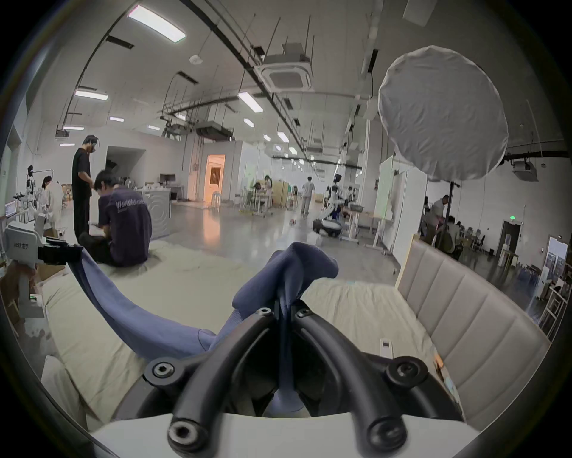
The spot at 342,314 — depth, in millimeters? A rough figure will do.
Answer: 626 millimeters
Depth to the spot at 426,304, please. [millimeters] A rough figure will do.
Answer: 597 millimeters
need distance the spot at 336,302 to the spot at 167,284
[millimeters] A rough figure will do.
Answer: 808 millimeters
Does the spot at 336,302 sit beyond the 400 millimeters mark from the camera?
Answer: Yes
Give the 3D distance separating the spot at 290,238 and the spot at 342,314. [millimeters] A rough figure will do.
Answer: 2471 millimeters
